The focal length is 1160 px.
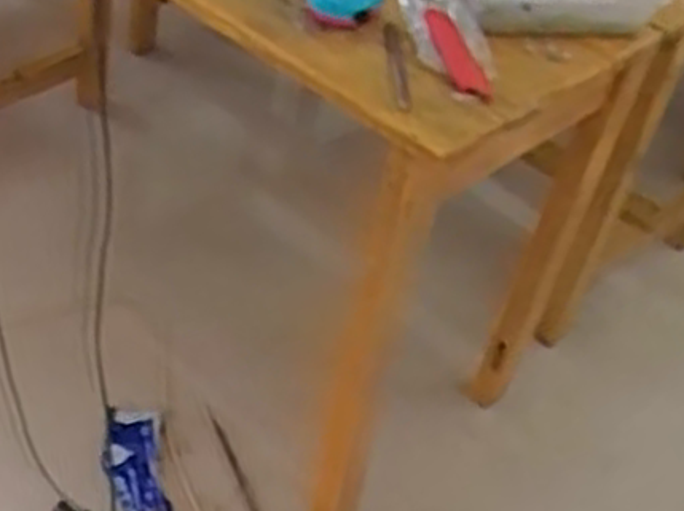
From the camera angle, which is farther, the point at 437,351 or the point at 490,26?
the point at 437,351

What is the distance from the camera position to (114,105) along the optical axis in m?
2.390

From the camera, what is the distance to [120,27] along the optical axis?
2321mm

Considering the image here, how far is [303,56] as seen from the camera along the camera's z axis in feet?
4.049

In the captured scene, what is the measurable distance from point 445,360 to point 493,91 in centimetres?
76.1

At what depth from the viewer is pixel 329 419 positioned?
5.563 feet

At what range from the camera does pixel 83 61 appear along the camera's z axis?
218.4cm

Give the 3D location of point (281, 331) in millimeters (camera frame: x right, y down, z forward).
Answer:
(-96, 120, 1830)

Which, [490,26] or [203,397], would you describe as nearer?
[490,26]

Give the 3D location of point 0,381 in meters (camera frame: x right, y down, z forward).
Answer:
(-0.514, 0.192, 1.709)

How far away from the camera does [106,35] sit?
2.331 m

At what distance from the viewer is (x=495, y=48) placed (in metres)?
1.279

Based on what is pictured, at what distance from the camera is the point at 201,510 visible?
5.295 feet

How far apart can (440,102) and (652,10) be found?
28.5 centimetres

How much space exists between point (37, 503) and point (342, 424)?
449mm

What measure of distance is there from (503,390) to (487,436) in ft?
0.325

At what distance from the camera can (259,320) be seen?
72.50 inches

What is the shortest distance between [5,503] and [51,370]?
0.259 meters

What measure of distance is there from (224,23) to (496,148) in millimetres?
325

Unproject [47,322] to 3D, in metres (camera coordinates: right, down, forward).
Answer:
(-0.465, 0.107, 1.800)
